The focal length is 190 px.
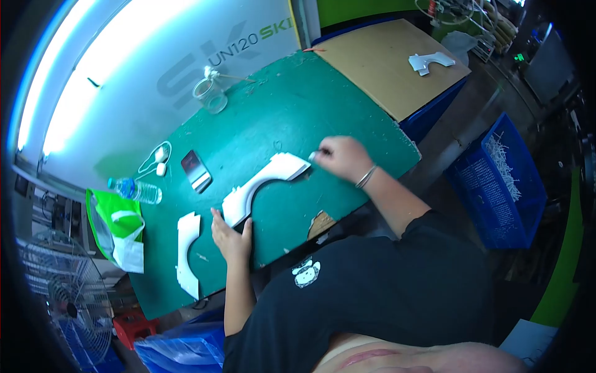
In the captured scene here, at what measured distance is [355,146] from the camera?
0.383m

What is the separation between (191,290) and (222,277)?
120mm

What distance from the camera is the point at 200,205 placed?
0.516 m

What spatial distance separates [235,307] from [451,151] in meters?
1.675

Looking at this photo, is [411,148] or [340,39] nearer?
[411,148]

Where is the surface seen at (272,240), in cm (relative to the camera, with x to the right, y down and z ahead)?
(-8.0, 14.5, 46.2)

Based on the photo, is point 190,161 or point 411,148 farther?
point 190,161

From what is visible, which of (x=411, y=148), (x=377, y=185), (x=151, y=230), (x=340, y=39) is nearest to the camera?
(x=377, y=185)

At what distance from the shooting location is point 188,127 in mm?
602

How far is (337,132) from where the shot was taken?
50.8cm

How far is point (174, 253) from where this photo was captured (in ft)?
1.553

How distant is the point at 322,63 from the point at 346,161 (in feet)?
1.434

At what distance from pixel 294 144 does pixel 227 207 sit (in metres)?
0.248

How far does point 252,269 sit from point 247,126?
1.370ft

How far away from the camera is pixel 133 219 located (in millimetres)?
486

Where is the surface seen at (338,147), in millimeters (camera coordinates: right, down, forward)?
(70, -70, 378)

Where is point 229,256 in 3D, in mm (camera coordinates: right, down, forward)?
(-184, 180, 419)

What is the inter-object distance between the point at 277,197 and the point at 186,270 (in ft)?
1.222

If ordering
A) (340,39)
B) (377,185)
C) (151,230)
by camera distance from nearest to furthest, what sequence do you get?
1. (377,185)
2. (151,230)
3. (340,39)

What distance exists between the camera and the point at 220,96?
22.99 inches

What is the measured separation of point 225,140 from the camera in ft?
1.836

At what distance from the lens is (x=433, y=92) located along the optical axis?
492 millimetres

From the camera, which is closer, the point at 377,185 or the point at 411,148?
the point at 377,185
